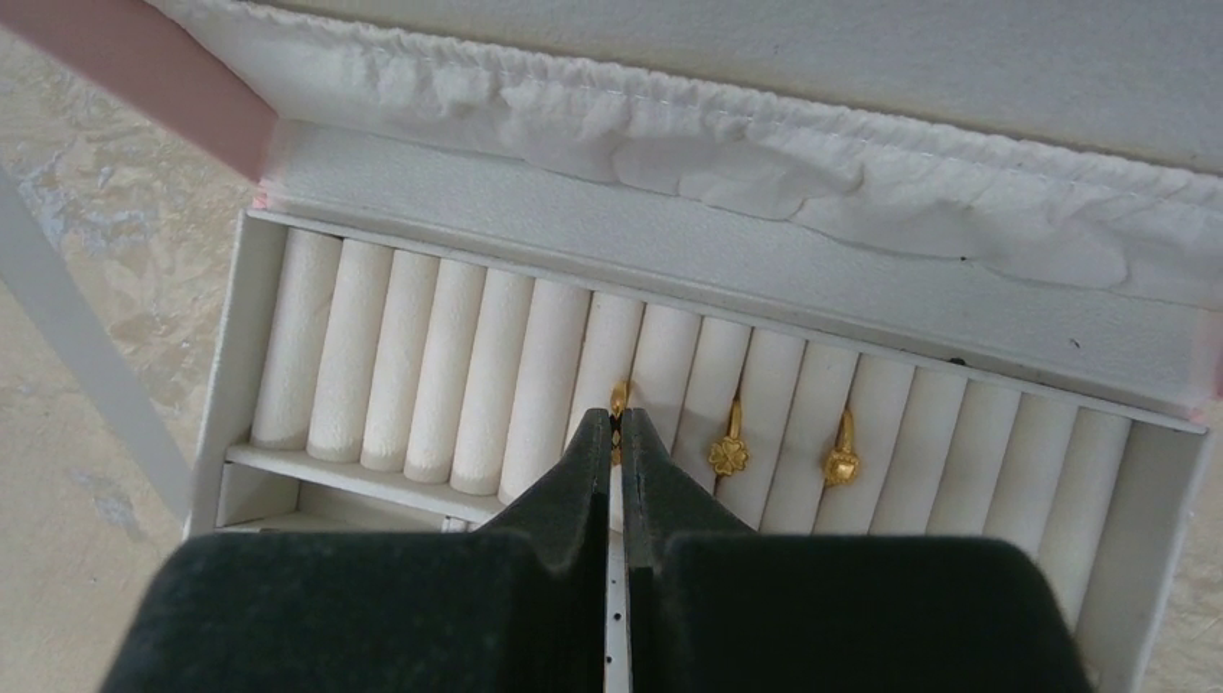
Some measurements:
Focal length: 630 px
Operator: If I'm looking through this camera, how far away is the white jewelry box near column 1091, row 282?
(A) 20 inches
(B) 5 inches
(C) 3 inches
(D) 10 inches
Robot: B
